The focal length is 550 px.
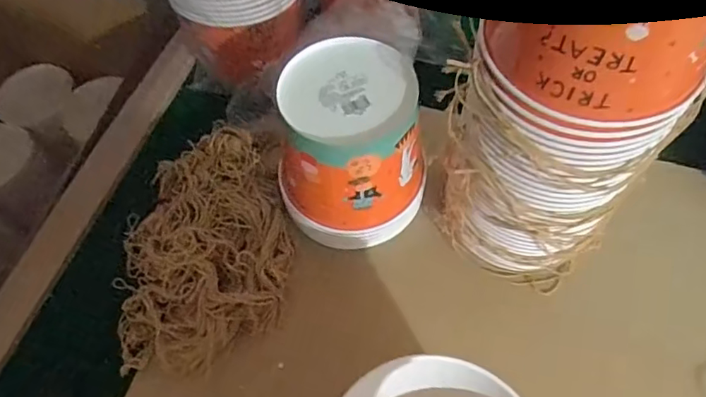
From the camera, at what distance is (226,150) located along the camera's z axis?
63.0 cm

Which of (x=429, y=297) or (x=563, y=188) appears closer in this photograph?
(x=563, y=188)

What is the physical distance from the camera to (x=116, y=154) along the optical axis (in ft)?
2.210

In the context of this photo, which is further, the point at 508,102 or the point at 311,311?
the point at 311,311

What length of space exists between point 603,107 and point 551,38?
0.062 metres

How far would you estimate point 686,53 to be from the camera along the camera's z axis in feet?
1.093

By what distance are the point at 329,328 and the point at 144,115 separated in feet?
1.206

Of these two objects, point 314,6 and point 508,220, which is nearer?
point 508,220

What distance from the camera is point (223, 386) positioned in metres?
0.539

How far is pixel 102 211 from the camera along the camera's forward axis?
2.124 feet

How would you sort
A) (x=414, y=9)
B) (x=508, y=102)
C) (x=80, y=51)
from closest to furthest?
1. (x=508, y=102)
2. (x=414, y=9)
3. (x=80, y=51)

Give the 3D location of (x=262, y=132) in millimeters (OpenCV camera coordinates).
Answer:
(-112, -81, 678)

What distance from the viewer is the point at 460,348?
605mm

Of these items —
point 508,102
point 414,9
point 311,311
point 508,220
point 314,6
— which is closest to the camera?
point 508,102

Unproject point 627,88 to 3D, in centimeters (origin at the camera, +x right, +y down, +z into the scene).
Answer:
(17.5, -7.0, 35.1)

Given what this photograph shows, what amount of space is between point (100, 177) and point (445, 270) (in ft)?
1.386

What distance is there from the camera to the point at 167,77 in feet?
2.432

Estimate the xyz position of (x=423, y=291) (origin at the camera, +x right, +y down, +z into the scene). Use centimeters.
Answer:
(7.9, 10.4, 61.9)

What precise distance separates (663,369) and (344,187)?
1.210 ft

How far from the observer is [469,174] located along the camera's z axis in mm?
495

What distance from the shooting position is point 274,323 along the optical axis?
0.562 metres

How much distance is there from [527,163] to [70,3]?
4.044ft

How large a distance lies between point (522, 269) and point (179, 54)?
1.774ft
